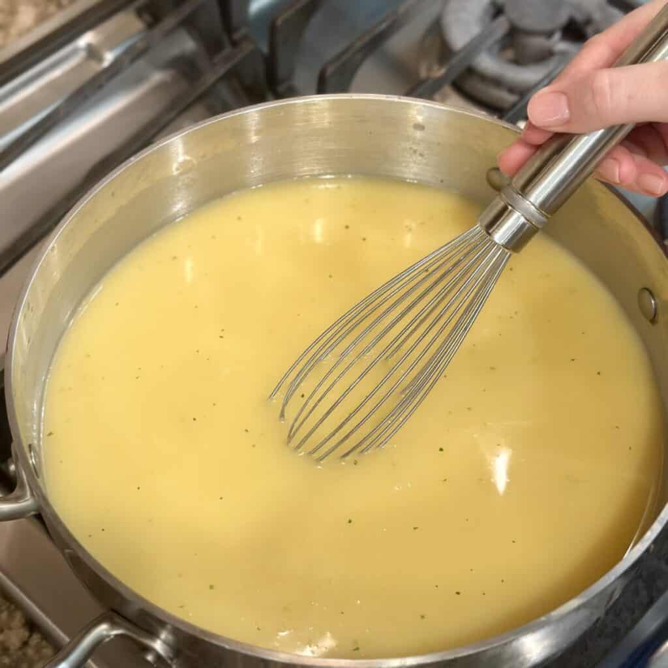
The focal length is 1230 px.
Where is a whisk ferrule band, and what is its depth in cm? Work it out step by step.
Position in the image: (511, 220)
Opposite edges: (483, 211), (539, 229)
Span in pixels = √((539 − 483)² + (229 − 211)²) = 59 px
Actual span ≈ 2.3 cm
Distance from the camera = focal length × actual span / span in pixels = 1230 × 2.3 / 59 = 47.9 cm
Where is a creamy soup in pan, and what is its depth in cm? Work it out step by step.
Position in the image: (379, 513)
Opposite edges: (47, 396), (660, 471)
Span in pixels = √((660 − 47)² + (471 − 396)²) = 618 px
Actual span ≈ 26.5 cm
Distance from the camera = focal length × actual span / span in pixels = 1230 × 26.5 / 618 = 52.7 cm
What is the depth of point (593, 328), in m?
0.57
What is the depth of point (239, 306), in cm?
57.3
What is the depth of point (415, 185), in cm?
62.0
